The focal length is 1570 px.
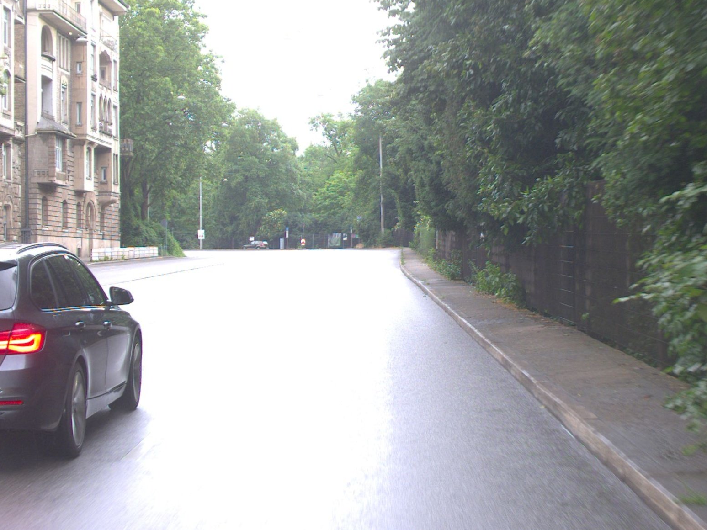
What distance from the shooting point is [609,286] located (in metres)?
19.1

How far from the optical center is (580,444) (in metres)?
11.6

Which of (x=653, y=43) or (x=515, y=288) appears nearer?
(x=653, y=43)

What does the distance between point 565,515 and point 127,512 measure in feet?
7.90

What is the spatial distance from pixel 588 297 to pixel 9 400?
12801 millimetres

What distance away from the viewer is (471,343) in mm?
21256

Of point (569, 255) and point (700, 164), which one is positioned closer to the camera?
point (700, 164)

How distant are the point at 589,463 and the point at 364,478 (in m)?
1.69

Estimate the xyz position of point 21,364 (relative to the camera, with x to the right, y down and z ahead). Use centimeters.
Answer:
(-193, 58, 913)

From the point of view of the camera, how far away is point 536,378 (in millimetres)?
15371

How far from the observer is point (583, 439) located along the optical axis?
38.4 feet

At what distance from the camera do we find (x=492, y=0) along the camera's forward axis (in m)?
19.7

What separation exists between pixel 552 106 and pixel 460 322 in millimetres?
4852

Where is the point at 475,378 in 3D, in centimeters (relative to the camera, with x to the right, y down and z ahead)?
(129, 119, 1651)

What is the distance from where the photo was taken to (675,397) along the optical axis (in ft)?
41.4

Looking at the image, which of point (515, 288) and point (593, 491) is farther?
point (515, 288)

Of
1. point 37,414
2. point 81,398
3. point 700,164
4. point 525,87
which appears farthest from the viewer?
point 525,87

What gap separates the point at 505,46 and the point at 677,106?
419 inches

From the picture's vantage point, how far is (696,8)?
10.2 m

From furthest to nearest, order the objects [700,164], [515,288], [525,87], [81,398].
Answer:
[515,288] > [525,87] > [700,164] > [81,398]

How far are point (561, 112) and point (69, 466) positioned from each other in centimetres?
1493

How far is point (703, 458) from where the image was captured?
9.41 m

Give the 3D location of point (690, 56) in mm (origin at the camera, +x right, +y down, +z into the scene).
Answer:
(2083, -1278, 9634)
